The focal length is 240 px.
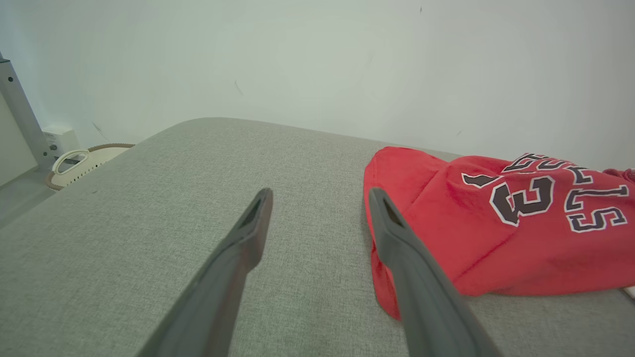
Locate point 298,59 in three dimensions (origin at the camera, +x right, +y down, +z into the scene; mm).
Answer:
(-39, -296, 542)

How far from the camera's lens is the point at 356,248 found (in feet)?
0.689

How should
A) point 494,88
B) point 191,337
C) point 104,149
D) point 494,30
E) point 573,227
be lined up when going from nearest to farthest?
point 191,337
point 573,227
point 494,30
point 494,88
point 104,149

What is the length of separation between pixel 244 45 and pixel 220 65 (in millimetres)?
76

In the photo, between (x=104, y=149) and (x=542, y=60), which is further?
(x=104, y=149)

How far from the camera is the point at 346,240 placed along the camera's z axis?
216mm

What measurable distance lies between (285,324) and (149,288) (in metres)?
0.103

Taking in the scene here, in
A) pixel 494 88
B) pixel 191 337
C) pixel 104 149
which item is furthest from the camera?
pixel 104 149

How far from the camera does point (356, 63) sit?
53.4cm

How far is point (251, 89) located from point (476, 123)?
56.0cm

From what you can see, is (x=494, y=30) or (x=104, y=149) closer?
(x=494, y=30)

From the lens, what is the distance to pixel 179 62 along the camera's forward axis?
1.862 ft

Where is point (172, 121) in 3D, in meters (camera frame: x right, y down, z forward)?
(-0.391, -0.183, 0.642)

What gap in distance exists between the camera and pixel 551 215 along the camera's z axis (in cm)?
21.3

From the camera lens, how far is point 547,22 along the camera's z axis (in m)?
0.453

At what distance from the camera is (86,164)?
0.617 m

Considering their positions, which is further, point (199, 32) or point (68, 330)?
point (199, 32)

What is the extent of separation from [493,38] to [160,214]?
0.677 m

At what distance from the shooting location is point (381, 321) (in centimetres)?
16.7

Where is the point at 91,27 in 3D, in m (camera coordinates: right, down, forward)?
(-0.546, -0.394, 0.542)

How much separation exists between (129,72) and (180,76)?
14.0cm

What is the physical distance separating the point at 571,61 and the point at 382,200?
0.717 meters

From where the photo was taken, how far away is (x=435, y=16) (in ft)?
1.561
